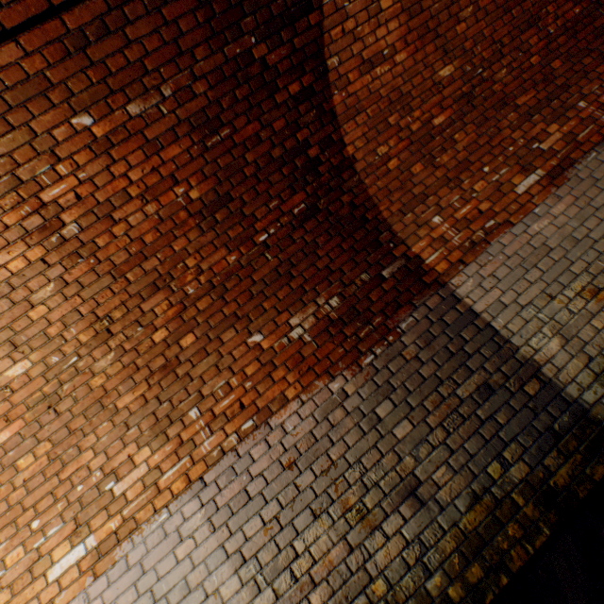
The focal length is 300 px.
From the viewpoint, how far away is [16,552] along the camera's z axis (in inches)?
88.6

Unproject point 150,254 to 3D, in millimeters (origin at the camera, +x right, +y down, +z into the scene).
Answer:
(-1346, -424, 2684)

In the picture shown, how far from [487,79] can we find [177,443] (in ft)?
15.7

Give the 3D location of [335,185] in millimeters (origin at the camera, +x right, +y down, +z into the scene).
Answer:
(334, -1162, 3010)

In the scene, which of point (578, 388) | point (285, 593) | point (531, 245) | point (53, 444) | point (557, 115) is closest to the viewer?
point (285, 593)

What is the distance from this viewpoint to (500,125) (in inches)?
127

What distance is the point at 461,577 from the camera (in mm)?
1844

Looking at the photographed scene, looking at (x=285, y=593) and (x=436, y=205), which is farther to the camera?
(x=436, y=205)

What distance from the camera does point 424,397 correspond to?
2.30 m

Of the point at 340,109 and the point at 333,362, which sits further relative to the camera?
the point at 340,109

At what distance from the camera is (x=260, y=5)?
8.21 ft

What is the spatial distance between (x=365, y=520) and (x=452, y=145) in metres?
3.52

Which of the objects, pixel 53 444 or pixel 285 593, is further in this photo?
pixel 53 444

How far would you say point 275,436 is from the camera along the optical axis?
2342 mm

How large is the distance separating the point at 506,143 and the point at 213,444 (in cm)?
404

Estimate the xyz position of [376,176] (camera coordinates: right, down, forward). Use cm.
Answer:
(75, -128, 307)

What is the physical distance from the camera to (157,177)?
8.55ft

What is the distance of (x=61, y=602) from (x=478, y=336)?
3.59m

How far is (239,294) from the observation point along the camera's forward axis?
9.11 feet

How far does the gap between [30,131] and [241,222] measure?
161 cm

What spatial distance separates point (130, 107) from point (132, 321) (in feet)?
5.69

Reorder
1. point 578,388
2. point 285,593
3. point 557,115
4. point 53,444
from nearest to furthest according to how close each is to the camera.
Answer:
point 285,593 → point 578,388 → point 53,444 → point 557,115

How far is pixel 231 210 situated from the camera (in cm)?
282
